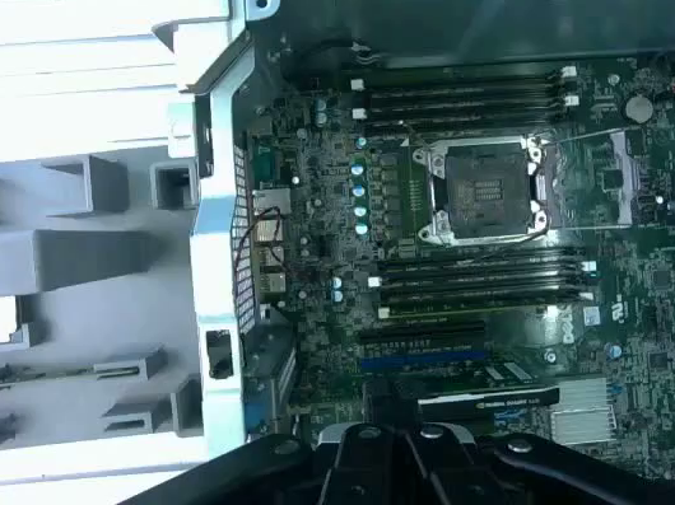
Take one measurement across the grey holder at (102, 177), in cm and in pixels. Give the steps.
True size ~ 3.9 cm
Opposite edges: (83, 157), (90, 215)
Apparent size = sqrt((90 - 83)**2 + (215 - 157)**2) = 58 px
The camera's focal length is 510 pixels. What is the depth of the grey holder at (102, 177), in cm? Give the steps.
Depth = focal length * true size / apparent size = 510 * 3.9 / 58 = 34.3 cm
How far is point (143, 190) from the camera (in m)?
0.369
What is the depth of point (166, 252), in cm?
36.7
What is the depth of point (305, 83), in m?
0.362
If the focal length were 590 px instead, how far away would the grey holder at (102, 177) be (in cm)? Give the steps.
Depth = focal length * true size / apparent size = 590 * 3.9 / 58 = 39.7 cm
